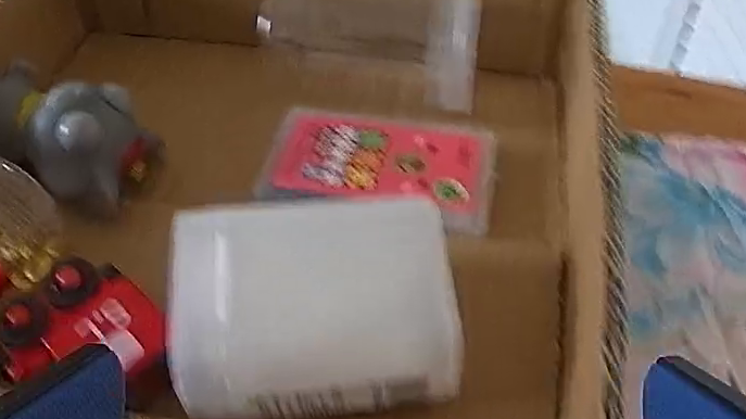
Is it wrong to say the pink card pack isn't to the right of the red toy car?
A: no
B: yes
Answer:
B: yes
A pointer held at the pink card pack should indicate the grey toy. Which way in the image does it aim horizontally, left or right?
A: left
B: right
Answer:
A: left
